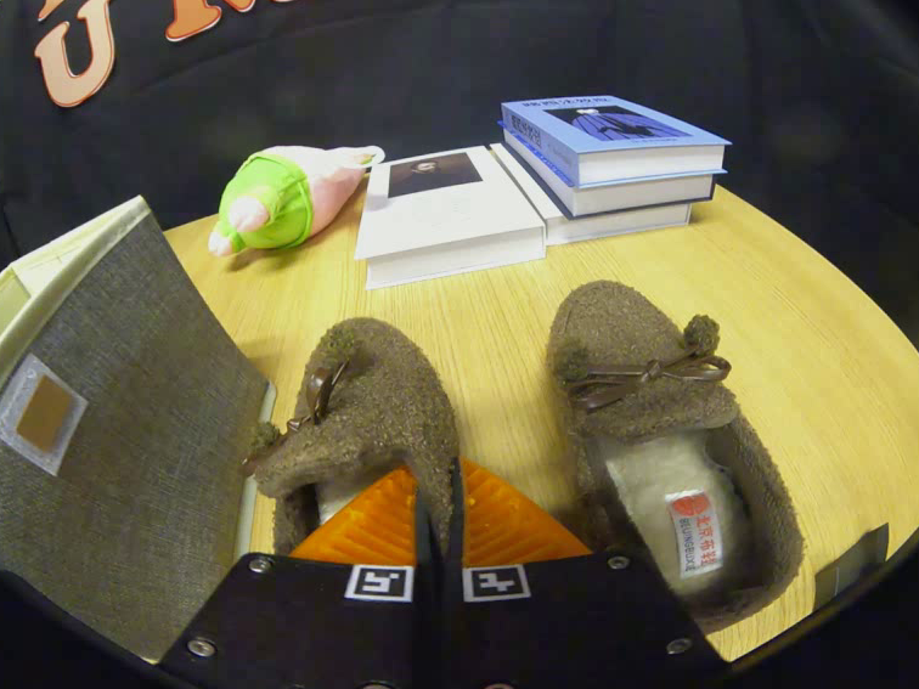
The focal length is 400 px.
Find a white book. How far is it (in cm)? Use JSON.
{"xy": [450, 221], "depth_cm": 35.1}
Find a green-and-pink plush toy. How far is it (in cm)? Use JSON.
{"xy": [293, 181], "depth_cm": 36.1}
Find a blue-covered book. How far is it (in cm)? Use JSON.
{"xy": [607, 139], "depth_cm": 29.6}
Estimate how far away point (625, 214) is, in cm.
33.4
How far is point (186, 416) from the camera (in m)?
0.156
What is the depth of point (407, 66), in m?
0.562
